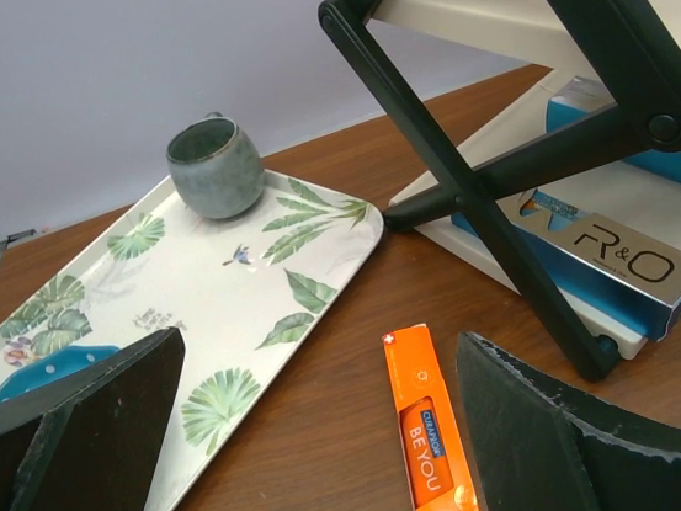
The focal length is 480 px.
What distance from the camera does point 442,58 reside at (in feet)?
2.037

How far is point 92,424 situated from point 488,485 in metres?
0.091

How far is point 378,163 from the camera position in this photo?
1.820 feet

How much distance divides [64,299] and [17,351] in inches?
2.62

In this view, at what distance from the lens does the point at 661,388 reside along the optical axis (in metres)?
0.325

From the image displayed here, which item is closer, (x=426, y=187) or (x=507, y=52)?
(x=507, y=52)

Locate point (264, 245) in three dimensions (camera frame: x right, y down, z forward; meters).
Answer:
(-0.079, -0.010, 0.499)

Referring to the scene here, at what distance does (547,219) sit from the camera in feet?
1.178

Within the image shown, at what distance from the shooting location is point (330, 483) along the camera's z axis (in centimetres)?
33.5

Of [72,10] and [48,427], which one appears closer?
[48,427]

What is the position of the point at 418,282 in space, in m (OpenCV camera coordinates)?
(0.070, 0.024, 0.431)

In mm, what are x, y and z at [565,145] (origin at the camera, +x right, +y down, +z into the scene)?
(116, -56, 246)

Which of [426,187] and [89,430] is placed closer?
[89,430]

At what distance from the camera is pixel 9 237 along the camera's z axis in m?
0.651

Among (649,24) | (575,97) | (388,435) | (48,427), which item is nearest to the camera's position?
(48,427)

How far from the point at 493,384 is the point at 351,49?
0.261m

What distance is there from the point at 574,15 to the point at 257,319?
1.108 feet

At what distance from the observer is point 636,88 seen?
18.5 cm

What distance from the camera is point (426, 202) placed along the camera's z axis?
40.1 cm

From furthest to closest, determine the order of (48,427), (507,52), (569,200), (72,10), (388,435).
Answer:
(72,10) > (569,200) > (388,435) > (507,52) > (48,427)

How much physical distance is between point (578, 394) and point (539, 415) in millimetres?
12

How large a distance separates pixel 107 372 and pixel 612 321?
33.4cm

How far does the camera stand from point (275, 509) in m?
0.332
